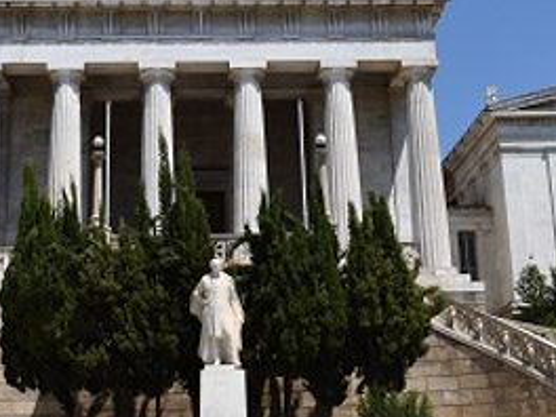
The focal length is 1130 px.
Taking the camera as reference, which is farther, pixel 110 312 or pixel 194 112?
pixel 194 112

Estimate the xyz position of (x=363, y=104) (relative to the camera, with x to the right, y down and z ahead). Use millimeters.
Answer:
(3306, -4064, 43817)

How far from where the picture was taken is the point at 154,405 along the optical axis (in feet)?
85.9

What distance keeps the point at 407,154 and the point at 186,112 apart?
33.4 feet

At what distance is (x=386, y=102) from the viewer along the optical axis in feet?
144

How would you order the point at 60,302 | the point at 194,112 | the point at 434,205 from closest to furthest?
the point at 60,302 → the point at 434,205 → the point at 194,112

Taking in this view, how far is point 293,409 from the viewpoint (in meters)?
26.4

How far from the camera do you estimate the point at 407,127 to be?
4258 centimetres

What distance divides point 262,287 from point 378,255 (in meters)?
2.68

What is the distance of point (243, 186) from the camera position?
3865 cm

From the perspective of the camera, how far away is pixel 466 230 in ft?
155

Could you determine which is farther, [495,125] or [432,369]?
[495,125]

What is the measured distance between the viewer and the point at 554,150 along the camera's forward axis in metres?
45.3

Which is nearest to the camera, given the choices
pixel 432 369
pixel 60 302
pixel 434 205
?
pixel 60 302

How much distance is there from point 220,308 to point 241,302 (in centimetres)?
228

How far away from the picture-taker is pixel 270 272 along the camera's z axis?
2405 centimetres

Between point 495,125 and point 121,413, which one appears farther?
point 495,125

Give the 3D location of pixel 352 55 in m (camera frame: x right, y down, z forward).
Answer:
(2.70, -5.53, 40.60)

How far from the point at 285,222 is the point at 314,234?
75cm

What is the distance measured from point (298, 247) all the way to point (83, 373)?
516 cm

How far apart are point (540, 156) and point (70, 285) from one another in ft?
87.3

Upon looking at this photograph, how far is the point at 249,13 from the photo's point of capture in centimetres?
4071

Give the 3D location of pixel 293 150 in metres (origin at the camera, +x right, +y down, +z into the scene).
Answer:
(0.64, -2.41, 46.65)
